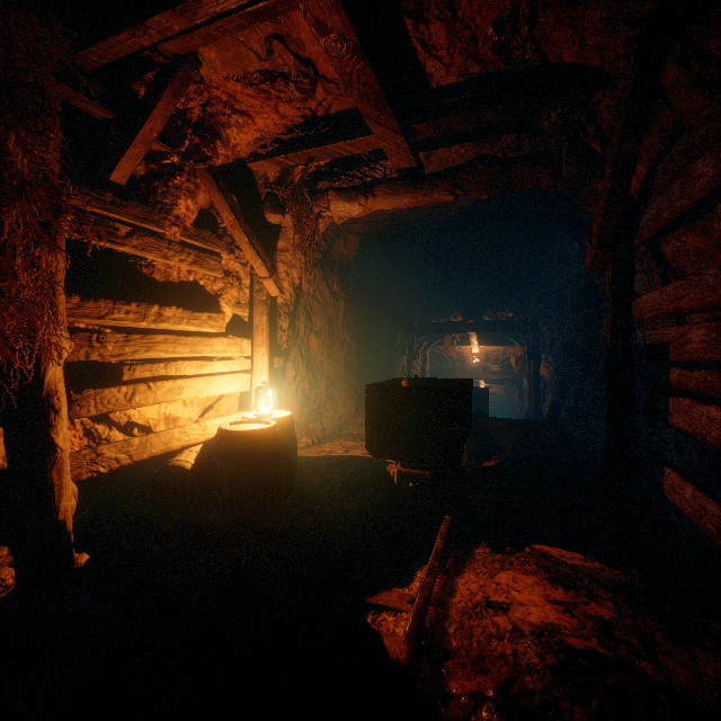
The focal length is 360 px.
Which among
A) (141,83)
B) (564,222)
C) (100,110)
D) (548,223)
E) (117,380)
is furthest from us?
(548,223)

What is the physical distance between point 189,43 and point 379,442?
3801mm

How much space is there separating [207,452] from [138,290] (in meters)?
1.91

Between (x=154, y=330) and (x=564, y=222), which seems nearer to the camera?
(x=154, y=330)

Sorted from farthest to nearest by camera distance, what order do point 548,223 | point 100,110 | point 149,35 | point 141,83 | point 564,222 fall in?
point 548,223
point 564,222
point 141,83
point 100,110
point 149,35

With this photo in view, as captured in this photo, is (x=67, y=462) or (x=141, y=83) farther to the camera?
(x=141, y=83)

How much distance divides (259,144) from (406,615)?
491 centimetres

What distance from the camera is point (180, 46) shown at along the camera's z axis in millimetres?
2814

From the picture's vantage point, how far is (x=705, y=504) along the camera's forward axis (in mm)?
2115

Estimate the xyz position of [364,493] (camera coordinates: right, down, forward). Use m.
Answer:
(0.05, 1.78, 4.80)

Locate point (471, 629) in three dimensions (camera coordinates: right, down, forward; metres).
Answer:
(0.70, 1.68, 2.26)

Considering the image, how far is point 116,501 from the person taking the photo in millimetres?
3961

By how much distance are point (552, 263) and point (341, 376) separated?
616 centimetres

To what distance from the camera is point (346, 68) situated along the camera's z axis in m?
2.74

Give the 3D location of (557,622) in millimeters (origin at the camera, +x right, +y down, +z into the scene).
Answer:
(1237, 1648, 2268)

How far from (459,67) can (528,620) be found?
4.37m

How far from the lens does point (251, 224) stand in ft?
15.6

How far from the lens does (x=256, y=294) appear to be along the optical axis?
5012 mm

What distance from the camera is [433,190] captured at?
419cm

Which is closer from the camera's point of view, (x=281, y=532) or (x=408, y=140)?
(x=281, y=532)

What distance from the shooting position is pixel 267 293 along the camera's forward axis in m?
5.04

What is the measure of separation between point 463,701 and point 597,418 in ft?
18.6

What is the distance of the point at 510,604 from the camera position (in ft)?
7.99
